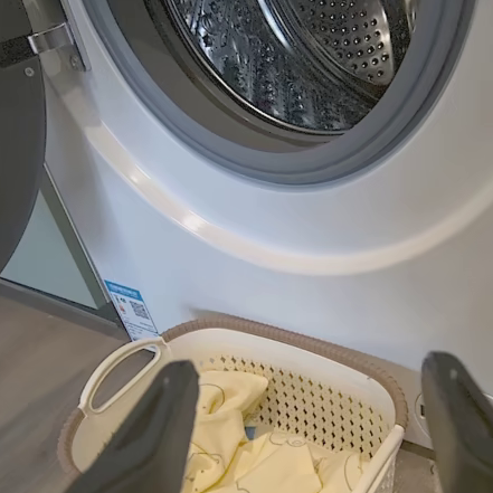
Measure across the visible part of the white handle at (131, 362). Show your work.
Actual span ≈ 10.3 cm
Edge pixels: (79, 405), (160, 339)
Span in the image = sqrt((160 - 79)^2 + (405 - 339)^2) = 104 px
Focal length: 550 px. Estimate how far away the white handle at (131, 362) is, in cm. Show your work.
Depth = focal length * actual span / span in the image = 550 * 10.3 / 104 = 54.5 cm
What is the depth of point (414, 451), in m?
0.597
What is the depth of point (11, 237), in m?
0.502
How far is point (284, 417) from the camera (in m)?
0.628
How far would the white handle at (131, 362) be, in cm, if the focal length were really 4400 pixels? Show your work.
Depth = focal length * actual span / span in the image = 4400 * 10.3 / 104 = 435.8 cm
